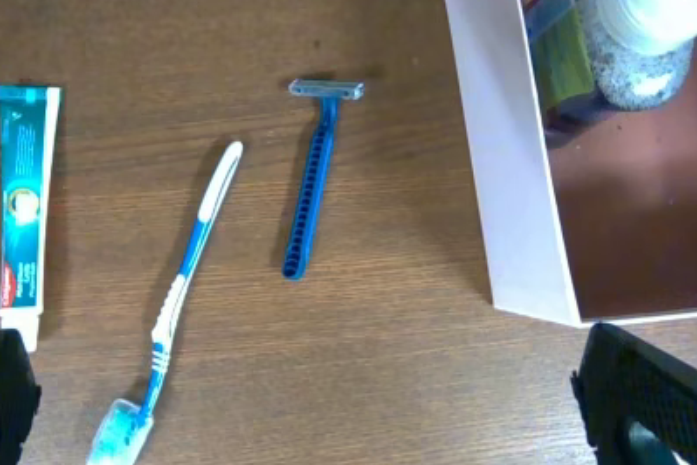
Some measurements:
can u tell if the toothbrush seen at (x=128, y=420) is left or right of gripper
left
can u tell if the toothpaste tube is left or right of gripper
left
can u tell if the blue razor seen at (x=331, y=91) is left or right of gripper
right
fingertips to the blue razor seen at (x=331, y=91), forward component along the tool axis only (centimetres)? Round it. Leave out the unit.
24
Up or down, and how much, to bring the fingers in line with the toothbrush seen at (x=128, y=420) in the wrist camera picture (centimetres)? Round it.
18 down
